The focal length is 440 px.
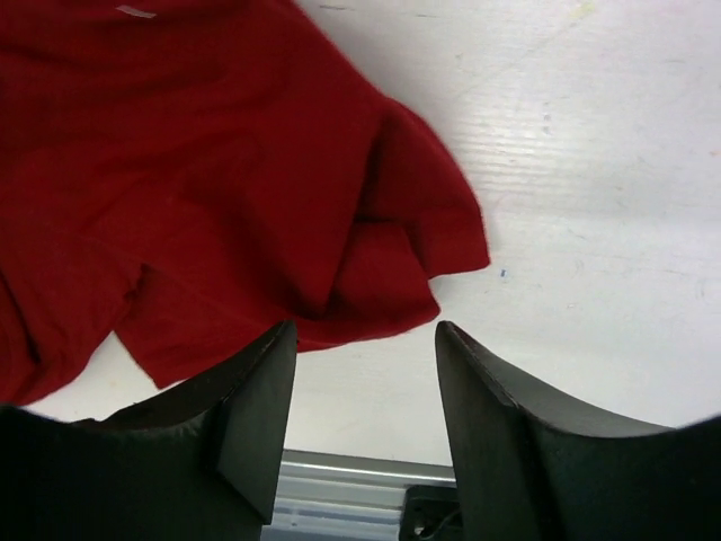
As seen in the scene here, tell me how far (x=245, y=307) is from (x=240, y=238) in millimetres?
32

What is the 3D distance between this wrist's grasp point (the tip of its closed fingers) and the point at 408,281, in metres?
0.059

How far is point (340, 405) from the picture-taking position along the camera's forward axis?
28.6cm

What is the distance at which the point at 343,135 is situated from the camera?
0.180 metres

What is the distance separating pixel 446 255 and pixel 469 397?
0.360 ft

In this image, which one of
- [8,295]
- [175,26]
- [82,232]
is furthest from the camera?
[8,295]

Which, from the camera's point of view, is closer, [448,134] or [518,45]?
[518,45]

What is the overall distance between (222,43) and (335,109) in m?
0.049

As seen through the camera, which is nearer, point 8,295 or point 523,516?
point 523,516

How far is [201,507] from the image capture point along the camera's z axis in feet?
0.226

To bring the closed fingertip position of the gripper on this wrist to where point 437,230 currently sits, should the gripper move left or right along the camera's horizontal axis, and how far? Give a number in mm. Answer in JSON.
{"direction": "right", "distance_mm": 32}

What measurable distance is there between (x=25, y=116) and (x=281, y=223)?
111 millimetres

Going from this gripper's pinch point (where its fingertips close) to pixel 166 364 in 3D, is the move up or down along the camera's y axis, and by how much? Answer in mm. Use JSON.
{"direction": "down", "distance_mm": 33}

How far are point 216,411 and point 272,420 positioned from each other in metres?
0.041

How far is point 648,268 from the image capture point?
0.708 feet

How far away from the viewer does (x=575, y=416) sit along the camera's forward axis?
0.232ft

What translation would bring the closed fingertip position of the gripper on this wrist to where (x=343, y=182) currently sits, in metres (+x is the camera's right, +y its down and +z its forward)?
(-0.010, -0.058, 0.038)

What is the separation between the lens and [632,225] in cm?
20.4

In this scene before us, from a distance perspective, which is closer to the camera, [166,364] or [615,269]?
[615,269]

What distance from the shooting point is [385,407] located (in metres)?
0.284

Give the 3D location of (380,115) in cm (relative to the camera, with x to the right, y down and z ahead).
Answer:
(0.4, -6.4, 17.5)

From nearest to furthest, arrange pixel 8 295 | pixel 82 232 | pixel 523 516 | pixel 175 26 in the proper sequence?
pixel 523 516
pixel 175 26
pixel 82 232
pixel 8 295

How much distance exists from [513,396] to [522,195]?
0.451 ft

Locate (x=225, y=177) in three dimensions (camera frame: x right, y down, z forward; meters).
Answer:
(-0.062, -0.043, 0.191)

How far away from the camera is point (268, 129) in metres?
0.183

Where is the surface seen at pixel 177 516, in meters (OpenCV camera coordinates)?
(-0.028, 0.035, 0.065)

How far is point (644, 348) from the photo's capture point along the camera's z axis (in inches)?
9.56
